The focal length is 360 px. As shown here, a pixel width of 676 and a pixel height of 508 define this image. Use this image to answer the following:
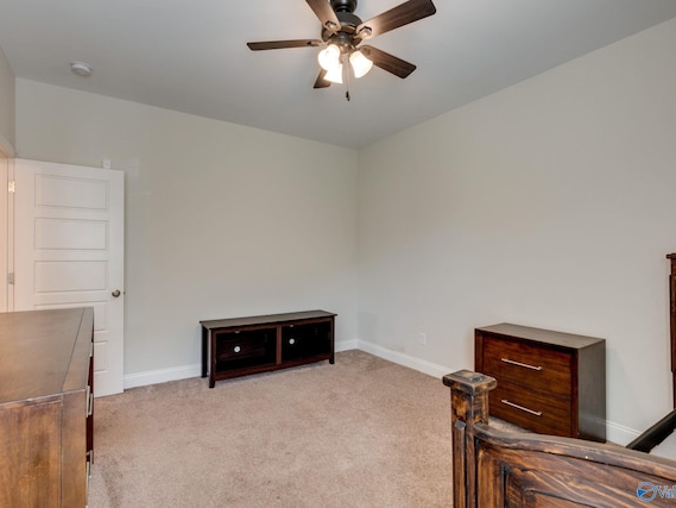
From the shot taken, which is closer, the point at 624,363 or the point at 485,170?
the point at 624,363

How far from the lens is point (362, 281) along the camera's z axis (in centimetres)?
474

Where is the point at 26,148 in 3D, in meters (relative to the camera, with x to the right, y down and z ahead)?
(-2.56, -0.87, 2.90)

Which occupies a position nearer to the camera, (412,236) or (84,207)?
(84,207)

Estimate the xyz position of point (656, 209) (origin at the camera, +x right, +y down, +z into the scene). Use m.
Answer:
(1.97, -0.27, 2.29)

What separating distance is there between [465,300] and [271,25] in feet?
8.97

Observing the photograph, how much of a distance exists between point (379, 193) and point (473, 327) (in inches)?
76.6

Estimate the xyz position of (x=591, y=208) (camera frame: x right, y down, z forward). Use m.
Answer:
(1.77, -0.32, 2.58)

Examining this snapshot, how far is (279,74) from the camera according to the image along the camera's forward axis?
2.81m

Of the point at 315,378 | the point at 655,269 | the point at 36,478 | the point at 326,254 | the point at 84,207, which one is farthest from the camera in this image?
the point at 326,254

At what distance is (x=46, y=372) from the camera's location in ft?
3.33

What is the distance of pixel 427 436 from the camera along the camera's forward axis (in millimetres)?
2485

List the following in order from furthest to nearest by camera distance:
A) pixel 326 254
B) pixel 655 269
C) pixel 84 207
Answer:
pixel 326 254 > pixel 84 207 > pixel 655 269

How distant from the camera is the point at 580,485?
75 centimetres

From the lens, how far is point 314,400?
3.06m

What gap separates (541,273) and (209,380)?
3.01 m

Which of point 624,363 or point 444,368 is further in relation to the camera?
point 444,368

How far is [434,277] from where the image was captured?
374 centimetres

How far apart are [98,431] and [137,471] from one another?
2.23ft

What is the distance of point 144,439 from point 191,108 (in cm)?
286

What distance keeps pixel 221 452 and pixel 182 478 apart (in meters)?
0.29

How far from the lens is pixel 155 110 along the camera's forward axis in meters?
3.42

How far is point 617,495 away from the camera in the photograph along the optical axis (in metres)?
0.70
